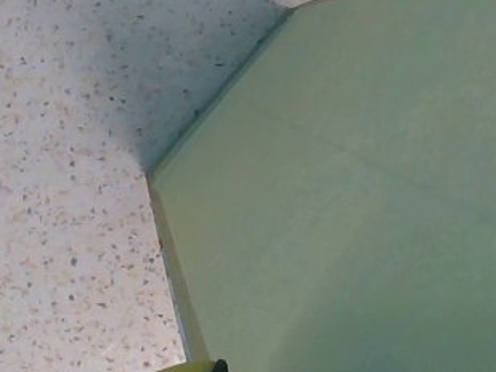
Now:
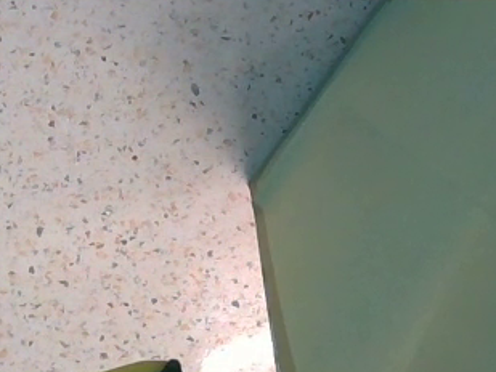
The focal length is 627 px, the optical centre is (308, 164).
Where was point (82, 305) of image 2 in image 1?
[121, 322]
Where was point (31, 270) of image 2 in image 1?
[71, 297]
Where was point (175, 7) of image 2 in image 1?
[170, 42]
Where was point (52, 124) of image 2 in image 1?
[72, 164]
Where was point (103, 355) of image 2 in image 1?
[146, 364]
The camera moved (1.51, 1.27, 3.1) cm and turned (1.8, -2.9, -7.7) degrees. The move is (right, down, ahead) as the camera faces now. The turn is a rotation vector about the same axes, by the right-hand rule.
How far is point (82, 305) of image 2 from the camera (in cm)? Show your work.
Match in image 1: (121, 322)
Lens distortion: small
With the camera's turn undone = (121, 322) rotated by (-1.8, 2.9, 7.7) degrees = (133, 316)
Shift in x = 133 − 82 = 51 px
Pixels from centre = 133 − 308 = -175 px
Depth = (focal length × move right − pixels from centre × move ahead) ÷ shift = (627 × 1.51 − (-175) × 3.1) ÷ 51 = (946.77 − (-542.5)) ÷ 51 = 1489.27 ÷ 51 = 29.2 cm
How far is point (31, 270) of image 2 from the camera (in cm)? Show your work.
Match in image 1: (71, 297)
Lens distortion: small
With the camera's turn undone = (71, 297) rotated by (-1.8, 2.9, 7.7) degrees = (88, 284)
Shift in x = 88 − 31 = 57 px
Pixels from centre = 88 − 308 = -220 px
Depth = (focal length × move right − pixels from centre × move ahead) ÷ shift = (627 × 1.51 − (-220) × 3.1) ÷ 57 = (946.77 − (-682)) ÷ 57 = 1628.77 ÷ 57 = 28.6 cm
